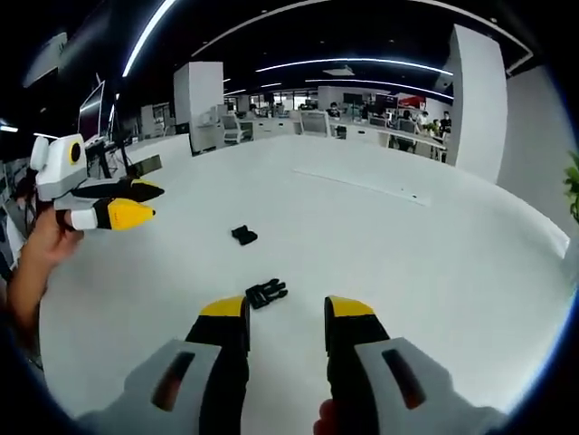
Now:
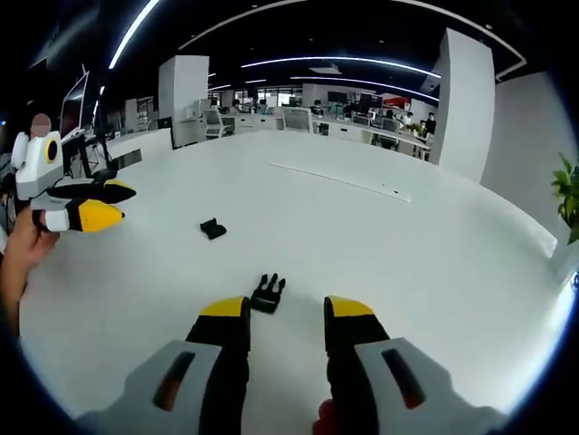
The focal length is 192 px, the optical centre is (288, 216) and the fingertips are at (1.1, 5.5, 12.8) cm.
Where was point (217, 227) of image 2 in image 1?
[248, 234]
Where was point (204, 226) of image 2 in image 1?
[235, 232]
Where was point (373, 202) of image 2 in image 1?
[391, 207]
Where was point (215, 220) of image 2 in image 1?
[246, 227]
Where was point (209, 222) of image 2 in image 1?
[240, 228]
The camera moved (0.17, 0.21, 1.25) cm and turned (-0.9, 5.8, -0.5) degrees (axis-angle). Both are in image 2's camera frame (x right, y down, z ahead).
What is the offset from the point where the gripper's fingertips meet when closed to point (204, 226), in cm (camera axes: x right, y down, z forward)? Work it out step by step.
In image 1: (235, 232)
Lens distortion: small
With the camera's turn undone = (235, 232) rotated by (0.9, -5.8, 0.5) degrees = (213, 229)
Parallax in x = 213 - 204 = 9 px, too small to triangulate
Depth by eye ≈ 19.7 cm
Right of the camera ≈ -9.3 cm
Down from the camera ≈ 1.0 cm
Offset = (right, down, depth) - fingertips = (-9.3, 1.0, 19.7) - (1.1, 5.5, 12.8) = (-10.4, -4.5, 6.9) cm
Would the fingertips close on that exact spot? no
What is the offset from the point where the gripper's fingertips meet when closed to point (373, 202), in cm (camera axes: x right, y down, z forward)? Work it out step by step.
In image 1: (391, 207)
Lens distortion: small
With the camera's turn undone = (391, 207) rotated by (0.9, -5.8, 0.5) degrees = (367, 205)
Parallax in x = 367 - 373 = -6 px, too small to triangulate
Depth by eye ≈ 27.7 cm
Right of the camera ≈ 13.2 cm
Down from the camera ≈ -2.2 cm
Offset = (right, down, depth) - fingertips = (13.2, -2.2, 27.7) - (1.1, 5.5, 12.8) = (12.1, -7.7, 14.9) cm
Would the fingertips close on that exact spot? no
